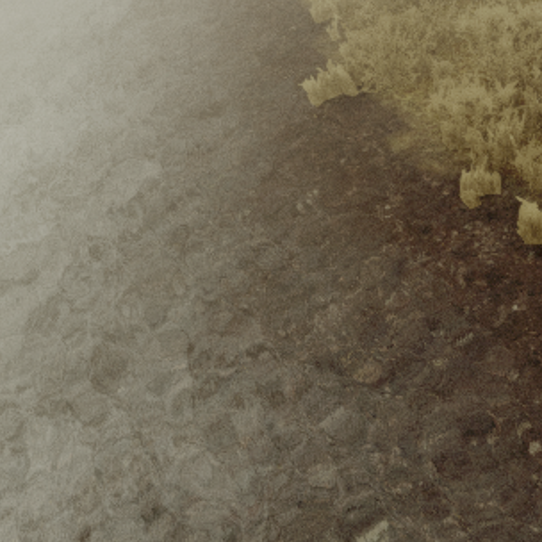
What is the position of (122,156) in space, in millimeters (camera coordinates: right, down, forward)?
(-1719, -1320, 6334)

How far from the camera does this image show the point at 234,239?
4958mm

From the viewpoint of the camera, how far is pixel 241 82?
6412mm

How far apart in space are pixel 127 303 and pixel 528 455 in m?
3.17

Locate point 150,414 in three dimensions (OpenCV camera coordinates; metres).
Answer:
(-0.90, 1.06, 4.15)

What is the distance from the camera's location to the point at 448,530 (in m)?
3.19

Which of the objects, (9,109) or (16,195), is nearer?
(16,195)

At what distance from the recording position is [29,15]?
1035 cm

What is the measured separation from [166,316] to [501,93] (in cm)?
303

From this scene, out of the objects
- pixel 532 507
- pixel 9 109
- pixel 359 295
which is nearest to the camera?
pixel 532 507

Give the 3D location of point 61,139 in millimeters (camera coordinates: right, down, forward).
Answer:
(-2709, -1691, 7026)

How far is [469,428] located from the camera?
137 inches

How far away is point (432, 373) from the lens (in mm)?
3727

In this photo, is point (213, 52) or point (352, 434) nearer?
point (352, 434)

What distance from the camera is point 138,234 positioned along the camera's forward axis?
17.8 feet

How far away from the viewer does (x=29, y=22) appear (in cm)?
1011

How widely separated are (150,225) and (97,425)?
79.6 inches

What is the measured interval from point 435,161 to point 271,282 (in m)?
1.65

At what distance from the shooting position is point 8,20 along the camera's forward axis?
418 inches

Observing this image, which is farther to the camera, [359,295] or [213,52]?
[213,52]

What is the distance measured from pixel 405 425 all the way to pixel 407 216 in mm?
1657

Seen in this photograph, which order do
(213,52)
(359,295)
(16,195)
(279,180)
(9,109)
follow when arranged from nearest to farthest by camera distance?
1. (359,295)
2. (279,180)
3. (16,195)
4. (213,52)
5. (9,109)

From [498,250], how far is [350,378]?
4.43ft
